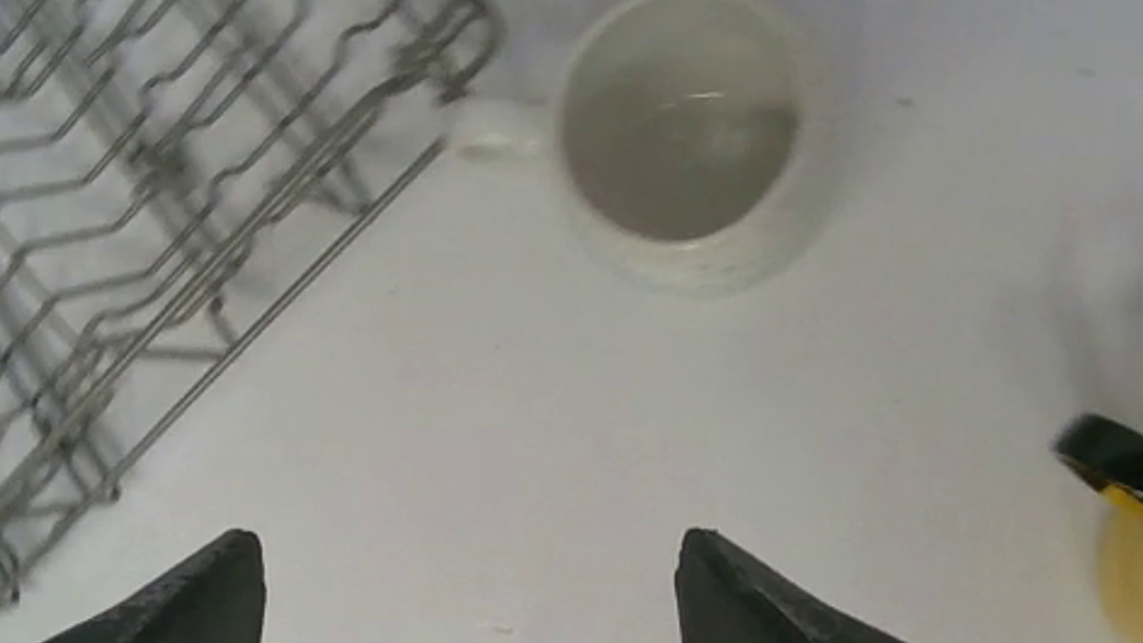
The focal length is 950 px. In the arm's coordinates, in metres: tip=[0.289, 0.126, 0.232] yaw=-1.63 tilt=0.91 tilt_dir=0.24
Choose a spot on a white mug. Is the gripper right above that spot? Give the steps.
White mug: pixel (683, 137)
Going straight down, the gripper lands at: (682, 448)
Gap right in the picture ≈ 0.000 m
Gap up in the picture ≈ 0.116 m
Picture right, in the arm's axes = (cos(yaw), sin(yaw)) = (cos(-1.63), sin(-1.63)) = (-0.059, -0.998)
Picture up, in the arm's axes = (-sin(yaw), cos(yaw)) = (0.998, -0.059)
Move = gap right × picture right + gap up × picture up = 0.000 × (-0.059, -0.998) + 0.116 × (0.998, -0.059) = (0.116, -0.007) m
Target = tip + move = (0.289, 0.126) + (0.116, -0.007) = (0.405, 0.119) m
Length of the move = √(0.116² + (-0.007)²) = 0.116 m
Lined up (within 0.02 m)? 0.116 ≥ 0.02, so no
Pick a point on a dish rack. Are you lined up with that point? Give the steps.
Dish rack: pixel (100, 93)
Going straight down, the gripper lands at: (682, 448)
Gap right in the picture ≈ -0.273 m
Gap up in the picture ≈ 0.161 m
Picture right, in the arm's axes = (cos(yaw), sin(yaw)) = (cos(-1.63), sin(-1.63)) = (-0.059, -0.998)
Picture up, in the arm's axes = (-sin(yaw), cos(yaw)) = (0.998, -0.059)
Move = gap right × picture right + gap up × picture up = -0.273 × (-0.059, -0.998) + 0.161 × (0.998, -0.059) = (0.177, 0.263) m
Target = tip + move = (0.289, 0.126) + (0.177, 0.263) = (0.466, 0.389) m
Length of the move = √(0.177² + 0.263²) = 0.317 m
Lined up (within 0.02 m)? 0.317 ≥ 0.02, so no
